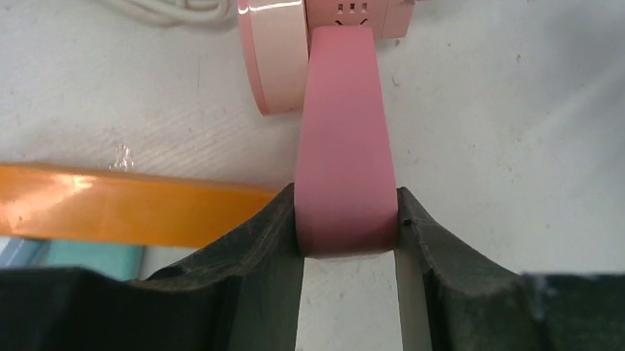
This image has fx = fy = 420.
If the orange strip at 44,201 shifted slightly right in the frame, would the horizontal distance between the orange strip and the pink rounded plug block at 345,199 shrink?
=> yes
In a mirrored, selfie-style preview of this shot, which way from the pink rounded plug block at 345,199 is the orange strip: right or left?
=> right
